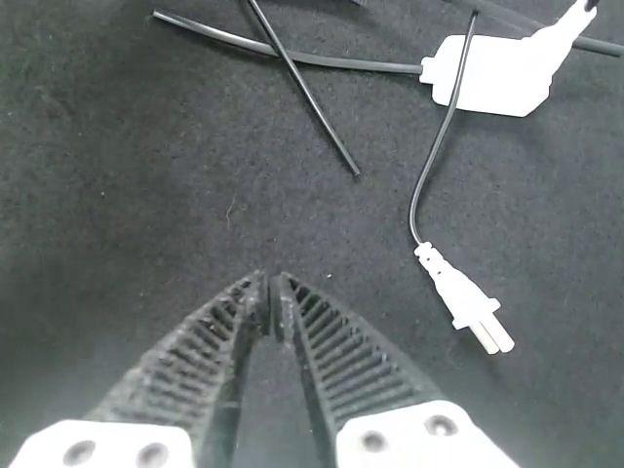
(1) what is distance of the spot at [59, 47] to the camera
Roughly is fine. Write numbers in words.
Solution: twenty centimetres
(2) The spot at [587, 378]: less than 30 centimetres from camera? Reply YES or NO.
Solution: YES
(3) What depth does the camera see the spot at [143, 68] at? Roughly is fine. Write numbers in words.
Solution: twenty centimetres
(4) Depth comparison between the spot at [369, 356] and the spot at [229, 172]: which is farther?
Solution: the spot at [229, 172]
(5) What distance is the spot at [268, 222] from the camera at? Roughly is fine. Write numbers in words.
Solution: nineteen centimetres
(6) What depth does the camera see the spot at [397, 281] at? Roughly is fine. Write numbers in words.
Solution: nineteen centimetres
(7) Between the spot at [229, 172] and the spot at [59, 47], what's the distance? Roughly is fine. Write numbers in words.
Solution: ten centimetres
